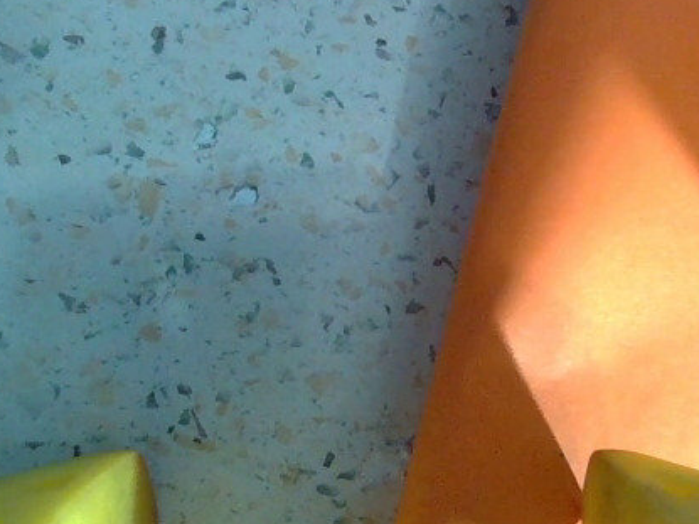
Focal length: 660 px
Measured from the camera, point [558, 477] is 9.8 cm away.
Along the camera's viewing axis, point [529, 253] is 9.8 cm out.
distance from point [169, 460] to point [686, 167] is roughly 9.3 cm
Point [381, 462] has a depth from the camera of 10.2 cm.
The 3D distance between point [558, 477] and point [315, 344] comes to 4.1 cm.
